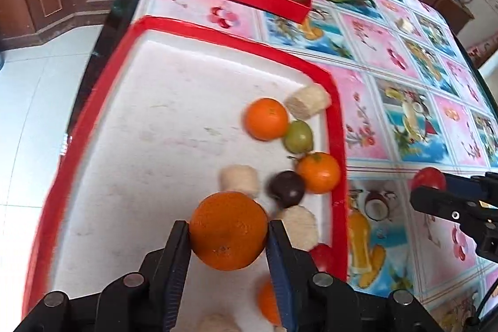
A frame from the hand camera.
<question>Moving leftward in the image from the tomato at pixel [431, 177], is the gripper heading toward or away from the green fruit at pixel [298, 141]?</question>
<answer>Toward.</answer>
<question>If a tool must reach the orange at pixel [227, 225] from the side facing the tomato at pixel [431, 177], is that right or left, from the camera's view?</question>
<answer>Right.</answer>
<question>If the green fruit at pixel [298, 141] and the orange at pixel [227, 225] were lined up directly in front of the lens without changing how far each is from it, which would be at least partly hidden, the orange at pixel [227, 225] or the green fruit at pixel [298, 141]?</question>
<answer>The green fruit.</answer>
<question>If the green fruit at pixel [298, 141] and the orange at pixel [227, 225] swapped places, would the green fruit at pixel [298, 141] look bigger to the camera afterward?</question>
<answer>Yes.</answer>
